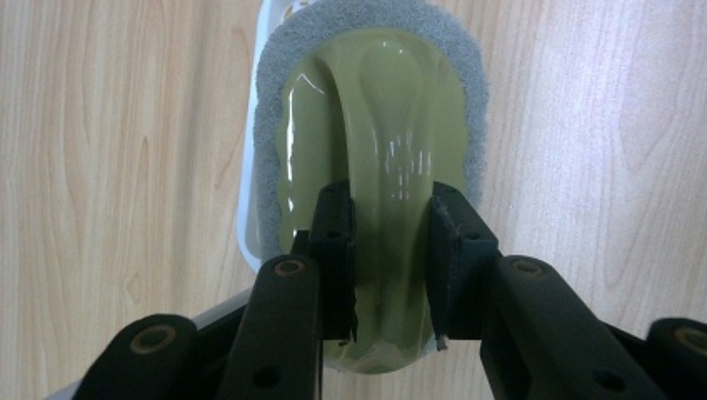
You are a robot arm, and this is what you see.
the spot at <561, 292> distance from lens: 6.4 cm
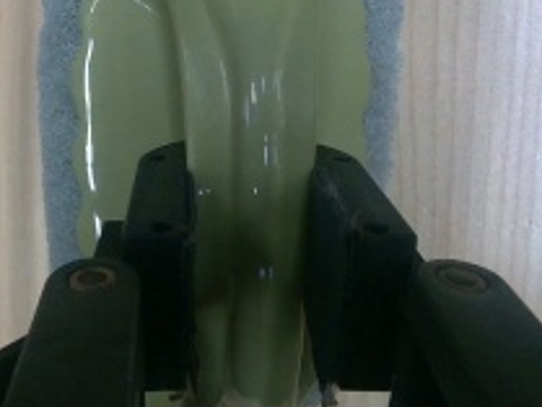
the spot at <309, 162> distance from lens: 9.9 cm
